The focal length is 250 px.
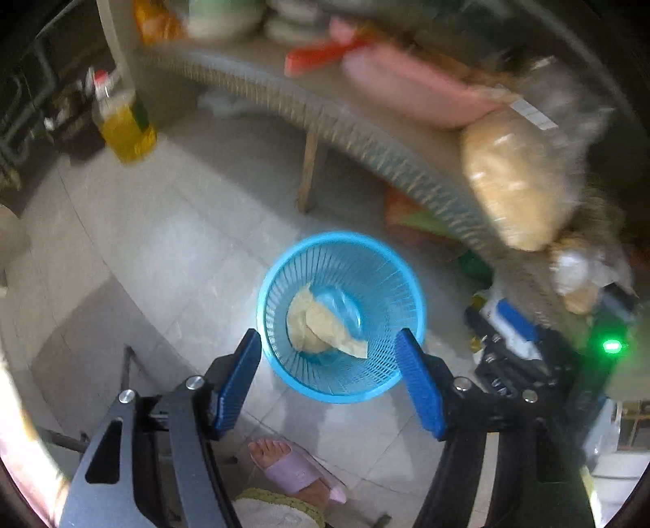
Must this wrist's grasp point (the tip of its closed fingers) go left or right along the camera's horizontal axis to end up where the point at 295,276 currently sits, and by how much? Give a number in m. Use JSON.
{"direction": "left", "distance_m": 0.055}

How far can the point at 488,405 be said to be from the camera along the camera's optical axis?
71 mm

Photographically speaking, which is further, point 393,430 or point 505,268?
point 393,430

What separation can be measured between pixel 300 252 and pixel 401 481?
0.661 metres

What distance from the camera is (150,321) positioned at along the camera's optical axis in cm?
49.9

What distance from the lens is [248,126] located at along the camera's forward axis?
69.4cm

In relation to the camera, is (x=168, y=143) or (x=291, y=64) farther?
(x=168, y=143)

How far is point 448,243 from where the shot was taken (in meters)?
0.619

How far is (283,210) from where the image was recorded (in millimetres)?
631

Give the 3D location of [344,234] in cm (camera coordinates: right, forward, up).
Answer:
(3.3, 41.7, 6.8)

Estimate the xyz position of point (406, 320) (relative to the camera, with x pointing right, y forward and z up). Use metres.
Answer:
(0.147, 0.430, -0.082)

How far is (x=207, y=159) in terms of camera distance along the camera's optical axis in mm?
641

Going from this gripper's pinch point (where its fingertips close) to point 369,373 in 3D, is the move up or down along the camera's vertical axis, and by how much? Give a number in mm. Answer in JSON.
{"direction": "down", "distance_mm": 147}

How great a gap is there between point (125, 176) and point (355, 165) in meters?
0.764

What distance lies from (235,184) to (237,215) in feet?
0.335

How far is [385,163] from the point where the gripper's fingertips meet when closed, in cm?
23.4

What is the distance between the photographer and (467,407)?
0.071m

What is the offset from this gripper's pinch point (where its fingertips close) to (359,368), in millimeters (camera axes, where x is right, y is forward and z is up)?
(70, 346, -152)

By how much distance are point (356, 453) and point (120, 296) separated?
73.2cm

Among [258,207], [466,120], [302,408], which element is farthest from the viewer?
[258,207]

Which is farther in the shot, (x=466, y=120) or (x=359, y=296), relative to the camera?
(x=359, y=296)

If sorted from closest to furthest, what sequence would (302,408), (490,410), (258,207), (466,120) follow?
(490,410)
(466,120)
(302,408)
(258,207)

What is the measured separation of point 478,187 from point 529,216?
7.3 cm

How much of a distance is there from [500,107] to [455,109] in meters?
0.060

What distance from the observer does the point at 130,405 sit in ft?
0.211

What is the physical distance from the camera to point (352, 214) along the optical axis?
2.151 feet

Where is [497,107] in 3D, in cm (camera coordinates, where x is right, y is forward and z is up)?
(20.3, 19.1, 19.8)
